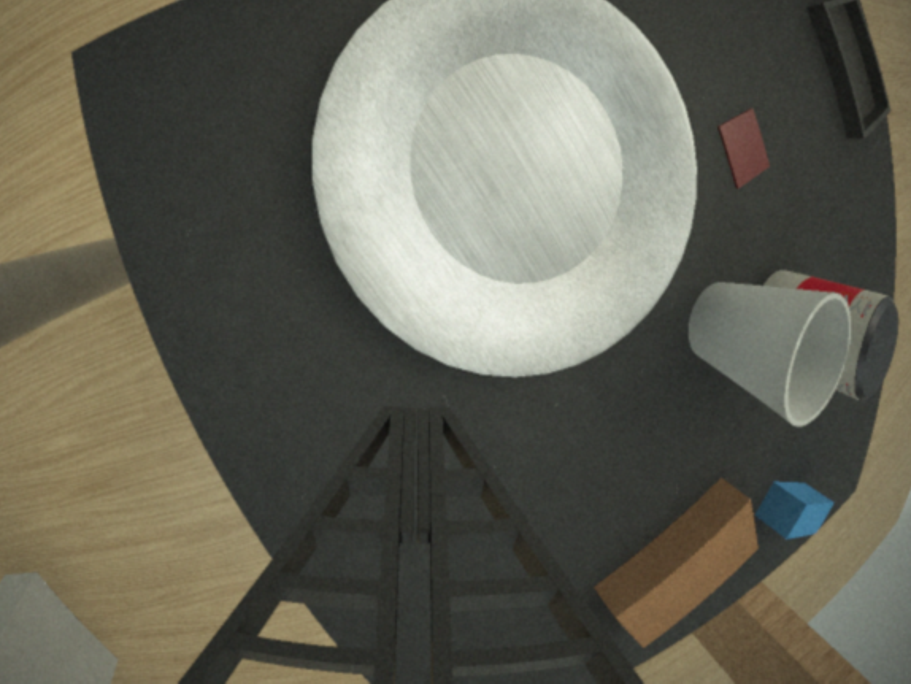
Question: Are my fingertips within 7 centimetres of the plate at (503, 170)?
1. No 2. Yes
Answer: 1

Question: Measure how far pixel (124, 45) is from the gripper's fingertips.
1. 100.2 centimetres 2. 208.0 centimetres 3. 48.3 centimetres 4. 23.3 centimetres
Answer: 4

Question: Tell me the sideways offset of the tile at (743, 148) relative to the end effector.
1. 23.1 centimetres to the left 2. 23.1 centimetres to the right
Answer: 2

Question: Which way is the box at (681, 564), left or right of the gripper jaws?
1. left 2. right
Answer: 2

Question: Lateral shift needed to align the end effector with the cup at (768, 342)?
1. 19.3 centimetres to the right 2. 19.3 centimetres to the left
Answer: 1

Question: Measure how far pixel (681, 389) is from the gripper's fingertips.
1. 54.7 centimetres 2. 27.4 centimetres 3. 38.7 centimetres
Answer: 2

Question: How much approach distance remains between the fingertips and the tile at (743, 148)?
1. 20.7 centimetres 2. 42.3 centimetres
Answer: 1

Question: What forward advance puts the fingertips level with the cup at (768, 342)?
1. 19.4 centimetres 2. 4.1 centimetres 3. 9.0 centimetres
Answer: 3

